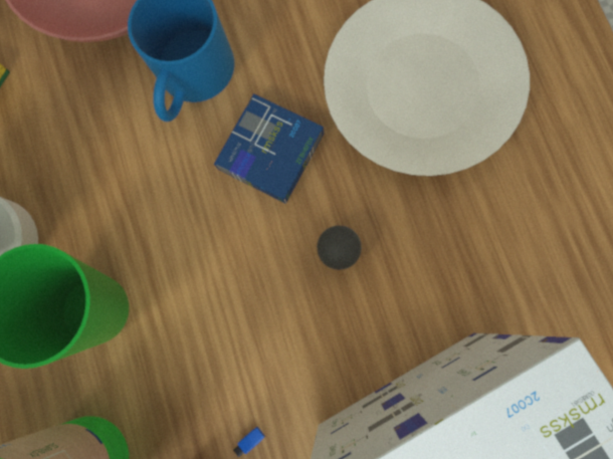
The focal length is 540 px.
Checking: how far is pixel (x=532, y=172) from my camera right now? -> Approximately 50.0 centimetres
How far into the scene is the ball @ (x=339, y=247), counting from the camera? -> Approximately 45.9 centimetres
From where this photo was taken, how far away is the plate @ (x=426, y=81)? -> Approximately 51.8 centimetres
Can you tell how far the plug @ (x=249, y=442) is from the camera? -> Approximately 46.5 centimetres
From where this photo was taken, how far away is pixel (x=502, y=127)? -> Approximately 49.2 centimetres
